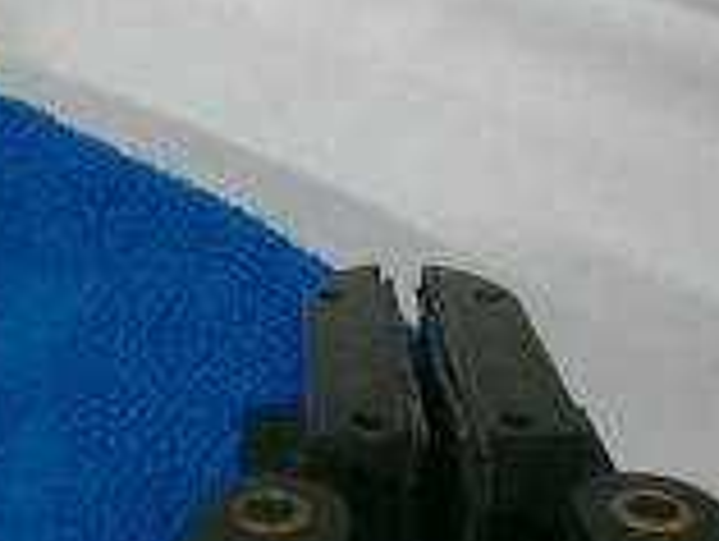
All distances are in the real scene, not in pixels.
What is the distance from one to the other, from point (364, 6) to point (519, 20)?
2.8cm

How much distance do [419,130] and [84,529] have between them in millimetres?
79

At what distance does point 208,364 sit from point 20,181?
5.3cm

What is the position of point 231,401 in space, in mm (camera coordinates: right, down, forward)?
(-16, 16, 119)

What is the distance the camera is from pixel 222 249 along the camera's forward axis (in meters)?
0.129

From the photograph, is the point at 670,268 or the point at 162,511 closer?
the point at 162,511

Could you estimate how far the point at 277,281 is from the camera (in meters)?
0.125

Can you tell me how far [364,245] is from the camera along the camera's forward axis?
0.151 m

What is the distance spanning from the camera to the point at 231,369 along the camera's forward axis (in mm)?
121

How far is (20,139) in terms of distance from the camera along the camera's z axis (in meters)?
0.157

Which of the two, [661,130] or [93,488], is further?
[661,130]

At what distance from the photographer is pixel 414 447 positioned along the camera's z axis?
7.7 centimetres

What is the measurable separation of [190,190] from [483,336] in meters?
0.061

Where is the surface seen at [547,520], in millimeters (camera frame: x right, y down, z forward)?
(14, 19, 76)

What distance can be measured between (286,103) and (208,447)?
7.1cm

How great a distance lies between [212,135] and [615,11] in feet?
0.225

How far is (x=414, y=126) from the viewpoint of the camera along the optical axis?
15.9 cm

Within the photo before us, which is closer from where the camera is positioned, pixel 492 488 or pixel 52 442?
pixel 492 488

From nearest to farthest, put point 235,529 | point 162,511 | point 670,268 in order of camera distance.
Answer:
point 235,529, point 162,511, point 670,268

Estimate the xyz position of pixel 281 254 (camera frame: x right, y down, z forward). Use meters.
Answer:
(-0.010, -0.002, 0.127)

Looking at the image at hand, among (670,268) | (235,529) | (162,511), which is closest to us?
(235,529)

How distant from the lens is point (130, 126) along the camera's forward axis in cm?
17.5

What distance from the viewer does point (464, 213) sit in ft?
0.490
